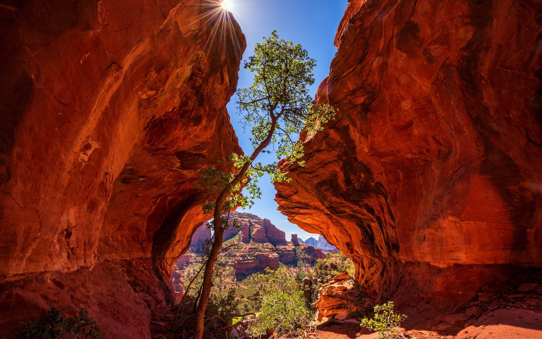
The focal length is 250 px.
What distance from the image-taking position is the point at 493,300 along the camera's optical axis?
632cm

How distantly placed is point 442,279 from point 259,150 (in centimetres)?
699

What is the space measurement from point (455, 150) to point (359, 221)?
761 centimetres

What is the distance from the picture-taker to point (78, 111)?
4059 millimetres

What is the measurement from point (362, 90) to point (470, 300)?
7984 millimetres

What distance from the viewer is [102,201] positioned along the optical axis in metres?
5.57

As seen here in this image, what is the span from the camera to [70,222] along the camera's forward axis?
14.6ft

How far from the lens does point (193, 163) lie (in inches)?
417

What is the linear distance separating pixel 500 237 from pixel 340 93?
7493 millimetres

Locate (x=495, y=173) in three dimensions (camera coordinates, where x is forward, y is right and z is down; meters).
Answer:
(6.74, 6.16, 0.11)

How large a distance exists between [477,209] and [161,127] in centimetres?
988

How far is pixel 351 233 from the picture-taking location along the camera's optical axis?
16.2 meters

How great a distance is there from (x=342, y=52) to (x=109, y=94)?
30.7 feet

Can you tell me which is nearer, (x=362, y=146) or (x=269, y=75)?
(x=269, y=75)

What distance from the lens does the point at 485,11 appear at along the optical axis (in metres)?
6.86

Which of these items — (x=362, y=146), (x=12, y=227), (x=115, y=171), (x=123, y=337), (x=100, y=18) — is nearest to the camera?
(x=12, y=227)

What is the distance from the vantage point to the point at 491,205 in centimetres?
678

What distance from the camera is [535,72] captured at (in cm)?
661

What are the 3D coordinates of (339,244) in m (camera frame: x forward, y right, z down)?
(18.64, 5.22, 5.69)

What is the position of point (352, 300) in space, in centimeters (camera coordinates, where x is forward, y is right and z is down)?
(1526, 507, 816)

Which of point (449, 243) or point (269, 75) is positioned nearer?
point (449, 243)

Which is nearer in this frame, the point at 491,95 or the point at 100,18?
the point at 100,18

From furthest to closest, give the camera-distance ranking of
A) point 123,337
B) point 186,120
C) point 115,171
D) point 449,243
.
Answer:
point 186,120, point 449,243, point 115,171, point 123,337
